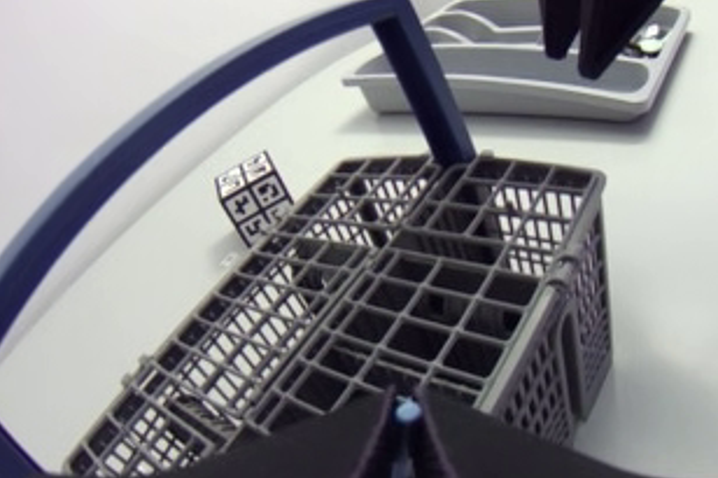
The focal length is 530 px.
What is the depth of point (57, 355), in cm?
47.7
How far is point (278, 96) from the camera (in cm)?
84.3
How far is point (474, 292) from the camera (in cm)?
19.6
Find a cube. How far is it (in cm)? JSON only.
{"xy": [250, 185], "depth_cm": 45.9}
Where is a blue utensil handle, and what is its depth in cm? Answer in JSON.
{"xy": [385, 12], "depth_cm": 18.1}
